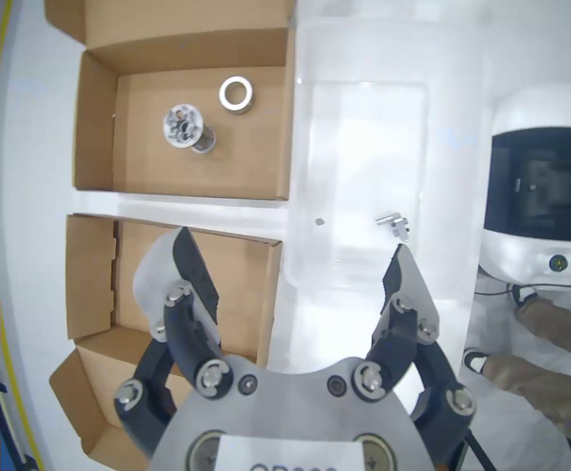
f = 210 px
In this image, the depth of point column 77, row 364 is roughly 31.6 centimetres.
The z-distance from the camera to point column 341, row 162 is 31.7 centimetres.
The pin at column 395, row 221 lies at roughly 30.8 centimetres from the camera.
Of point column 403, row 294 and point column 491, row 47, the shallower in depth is point column 403, row 294.
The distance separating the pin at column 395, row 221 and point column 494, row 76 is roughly 25.7 centimetres.
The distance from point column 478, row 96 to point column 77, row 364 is 73.5 centimetres.
